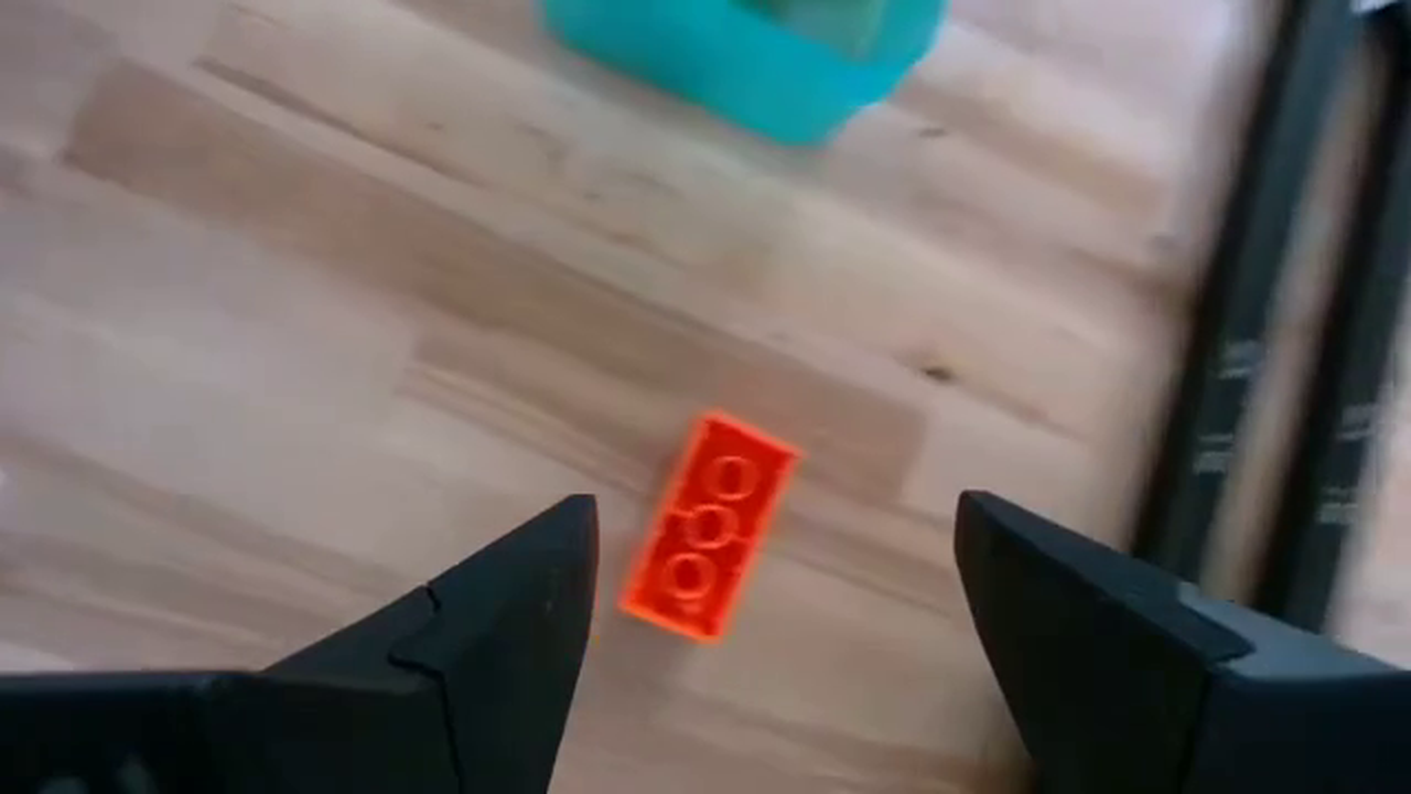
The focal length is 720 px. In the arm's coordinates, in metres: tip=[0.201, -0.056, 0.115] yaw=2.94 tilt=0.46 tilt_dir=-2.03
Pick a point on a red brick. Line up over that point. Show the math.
Red brick: at (706, 530)
Spot straight below the gripper: (710, 489)
Offset right in the picture: about -0.002 m
Offset up in the picture: about -0.013 m
Picture right, in the arm's axes = (cos(yaw), sin(yaw)) = (cos(2.94), sin(2.94)) = (-0.980, 0.200)
Picture up, in the arm's axes = (-sin(yaw), cos(yaw)) = (-0.200, -0.980)
Move = offset right * picture right + offset up * picture up = -0.002 * (-0.980, 0.200) + (-0.013) * (-0.200, -0.980) = (0.005, 0.012) m
Goal = tip + move = (0.201, -0.056) + (0.005, 0.012) = (0.206, -0.044) m
Length of the move = sqrt(0.005^2 + 0.012^2) = 0.013 m
Already lined up (within 0.02 m)? 0.013 < 0.02, so yes
